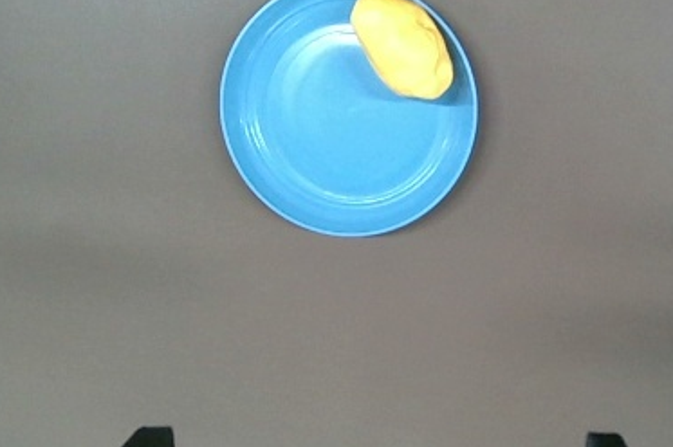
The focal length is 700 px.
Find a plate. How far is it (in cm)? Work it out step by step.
Position in the image: (300, 136)
Opposite edges: (231, 48), (463, 168)
Size in pixels = √((463 - 231)² + (168 - 48)²) = 261 px
Actual size ≈ 20.3 cm
Distance = focal length · actual size / size in pixels = 700 · 20.3 / 261 = 54.4 cm
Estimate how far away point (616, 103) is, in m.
0.549
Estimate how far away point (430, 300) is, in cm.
58.9
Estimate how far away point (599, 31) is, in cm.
53.9
